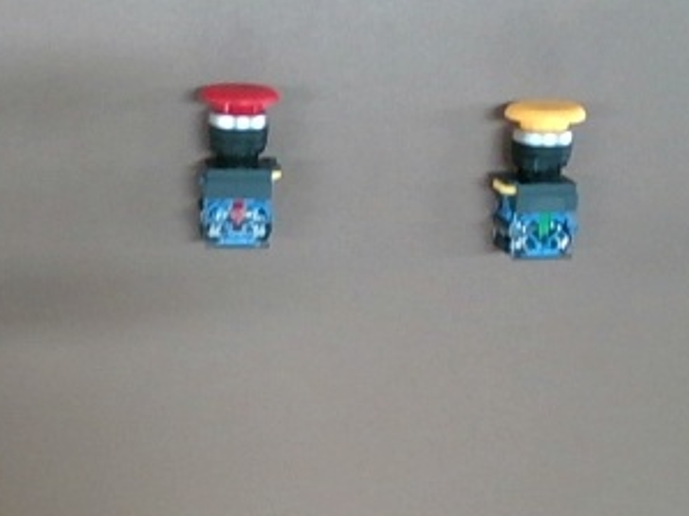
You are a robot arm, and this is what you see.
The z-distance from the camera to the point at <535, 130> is 449 mm.
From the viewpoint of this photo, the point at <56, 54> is 417 mm away.
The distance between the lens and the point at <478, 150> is 473 mm.
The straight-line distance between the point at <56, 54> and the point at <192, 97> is 69 mm.
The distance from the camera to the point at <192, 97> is 436 mm.
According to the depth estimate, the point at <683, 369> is 533 mm from the camera.
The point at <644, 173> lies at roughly 495 mm from the camera.
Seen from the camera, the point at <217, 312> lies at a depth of 468 mm.
